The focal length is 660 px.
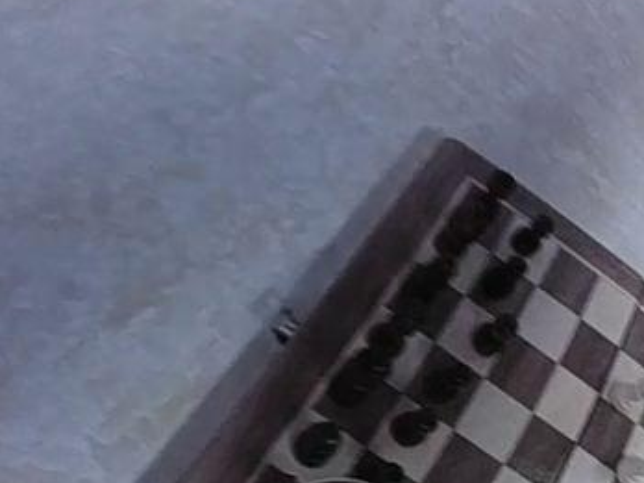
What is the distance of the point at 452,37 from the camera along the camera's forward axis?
43.5 centimetres

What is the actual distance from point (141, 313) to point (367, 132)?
6.64 inches

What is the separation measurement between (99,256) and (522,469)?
0.232 metres

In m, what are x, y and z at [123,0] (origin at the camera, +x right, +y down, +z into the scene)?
(-0.130, -0.157, 0.395)

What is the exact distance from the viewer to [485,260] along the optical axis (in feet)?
1.084

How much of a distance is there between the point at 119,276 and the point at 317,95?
0.161m

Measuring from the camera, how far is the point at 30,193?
325 mm

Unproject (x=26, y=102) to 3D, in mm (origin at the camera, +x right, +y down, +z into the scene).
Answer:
(-171, -81, 349)

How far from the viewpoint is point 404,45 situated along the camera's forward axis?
423 mm

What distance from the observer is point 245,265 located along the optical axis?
0.331 meters

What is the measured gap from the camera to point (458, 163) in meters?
0.355

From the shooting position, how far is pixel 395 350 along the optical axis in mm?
297

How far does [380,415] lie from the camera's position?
0.285 m

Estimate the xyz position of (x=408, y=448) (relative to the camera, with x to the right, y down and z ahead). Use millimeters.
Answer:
(38, 92, 281)

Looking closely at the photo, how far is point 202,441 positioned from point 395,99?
235 mm

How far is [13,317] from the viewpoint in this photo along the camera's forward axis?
11.62 inches

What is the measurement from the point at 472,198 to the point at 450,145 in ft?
0.122

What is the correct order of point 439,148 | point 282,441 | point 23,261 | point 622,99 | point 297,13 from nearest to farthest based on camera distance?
point 282,441
point 23,261
point 439,148
point 297,13
point 622,99

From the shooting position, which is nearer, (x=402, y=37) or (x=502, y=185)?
(x=502, y=185)

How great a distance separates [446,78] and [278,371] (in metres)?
0.232

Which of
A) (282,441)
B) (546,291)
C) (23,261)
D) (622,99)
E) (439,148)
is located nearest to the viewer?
(282,441)

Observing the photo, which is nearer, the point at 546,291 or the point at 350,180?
the point at 546,291

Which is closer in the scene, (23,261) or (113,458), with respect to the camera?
(113,458)
